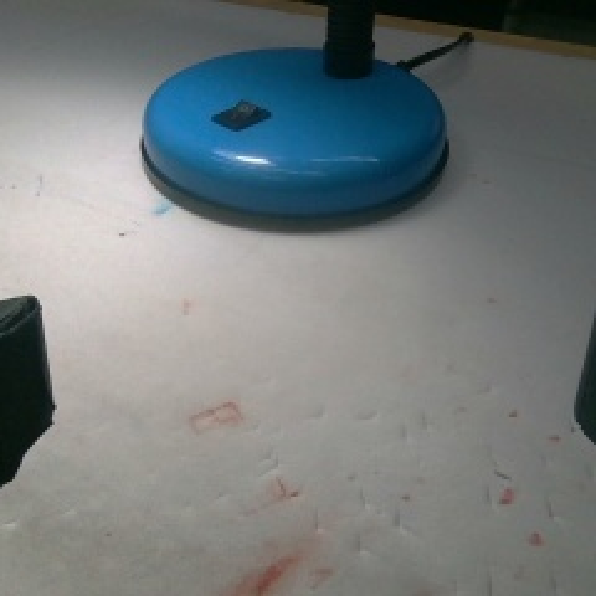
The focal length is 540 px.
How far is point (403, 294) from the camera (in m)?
0.185
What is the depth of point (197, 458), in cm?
13.9
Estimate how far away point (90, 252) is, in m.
0.204
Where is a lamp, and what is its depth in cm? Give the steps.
Pixel: (296, 132)
Endpoints: (145, 109), (443, 109)
Size in pixels = 443 - 145 = 298 px
Physical size: about 13.2 cm
Distance = focal length * physical size / size in pixels = 540 * 13.2 / 298 = 23.9 cm
